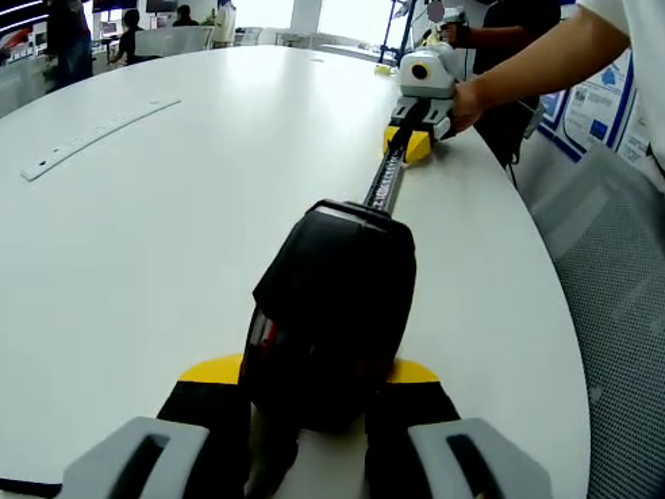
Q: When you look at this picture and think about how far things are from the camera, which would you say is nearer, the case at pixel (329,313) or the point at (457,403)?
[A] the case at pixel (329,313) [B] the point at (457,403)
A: A
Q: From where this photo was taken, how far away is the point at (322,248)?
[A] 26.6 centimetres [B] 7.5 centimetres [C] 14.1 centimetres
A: B
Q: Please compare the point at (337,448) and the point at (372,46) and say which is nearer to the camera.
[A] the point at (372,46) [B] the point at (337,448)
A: B
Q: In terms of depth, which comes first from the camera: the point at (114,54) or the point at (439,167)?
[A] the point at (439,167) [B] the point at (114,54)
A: A
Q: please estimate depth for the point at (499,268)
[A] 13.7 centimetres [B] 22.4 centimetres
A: B
